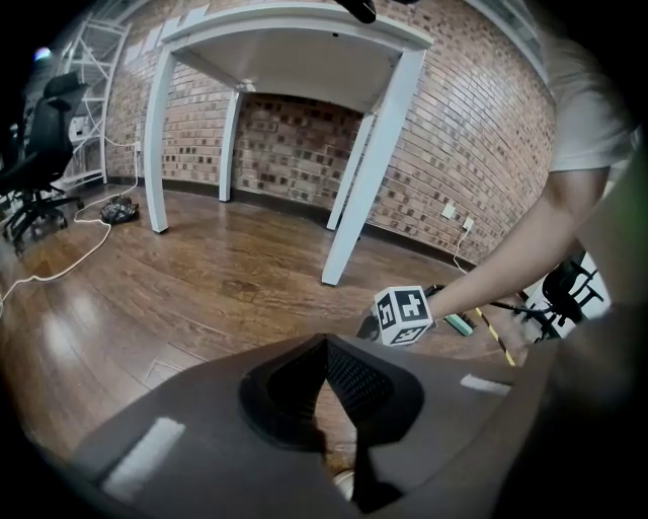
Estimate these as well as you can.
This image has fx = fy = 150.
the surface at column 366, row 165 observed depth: 31.3 cm
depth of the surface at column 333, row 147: 75.7 cm
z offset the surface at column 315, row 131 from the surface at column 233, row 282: 31.5 cm
